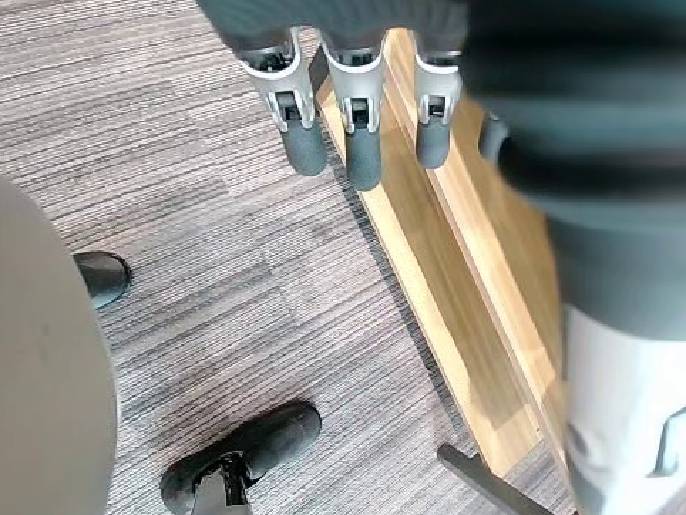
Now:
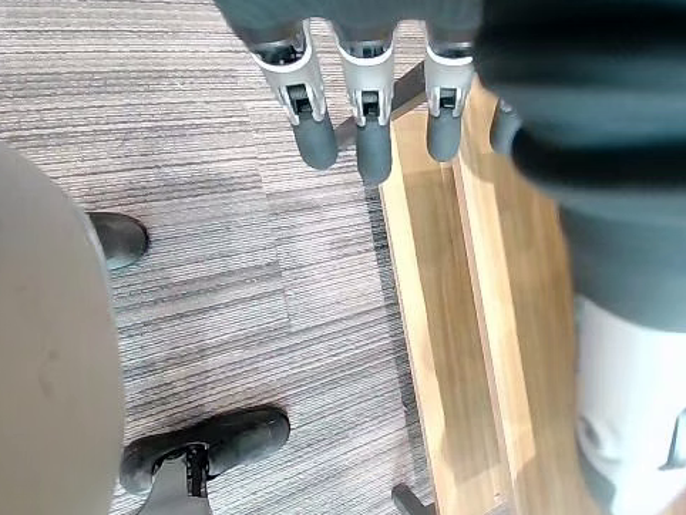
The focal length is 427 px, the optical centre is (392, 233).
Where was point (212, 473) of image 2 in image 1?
[253, 477]
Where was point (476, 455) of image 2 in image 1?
[507, 397]
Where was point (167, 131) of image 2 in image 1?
[117, 159]
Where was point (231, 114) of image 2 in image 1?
[176, 126]
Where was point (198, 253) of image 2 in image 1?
[183, 272]
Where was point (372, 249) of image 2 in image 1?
[356, 227]
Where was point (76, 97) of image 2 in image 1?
[17, 147]
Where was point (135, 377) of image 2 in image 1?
[155, 405]
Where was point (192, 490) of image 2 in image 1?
[233, 499]
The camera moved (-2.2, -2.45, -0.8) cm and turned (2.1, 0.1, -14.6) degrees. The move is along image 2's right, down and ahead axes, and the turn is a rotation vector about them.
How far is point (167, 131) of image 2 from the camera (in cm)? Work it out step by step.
In image 1: (117, 159)
Lens distortion: small
Without the rotation = (117, 159) rotated by (-2.1, -0.1, 14.6) degrees = (144, 108)
Disparity in x = 144 - 167 = -23 px
Pixels from centre = 144 - 392 = -248 px
Depth = (focal length · move right - pixels from centre · move ahead) / disparity = (427 · (-2.2) - (-248) · (-0.8)) / (-23) = (-939.4 - 198.4) / (-23) = -1137.8 / (-23) = 49.5 cm
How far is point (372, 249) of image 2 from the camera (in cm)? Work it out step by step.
In image 1: (356, 227)
Lens distortion: small
Without the rotation = (356, 227) rotated by (-2.1, -0.1, 14.6) degrees = (356, 234)
Disparity in x = 356 - 372 = -16 px
Pixels from centre = 356 - 392 = -36 px
Depth = (focal length · move right - pixels from centre · move ahead) / disparity = (427 · (-2.2) - (-36) · (-0.8)) / (-16) = (-939.4 - 28.8) / (-16) = -968.2 / (-16) = 60.5 cm
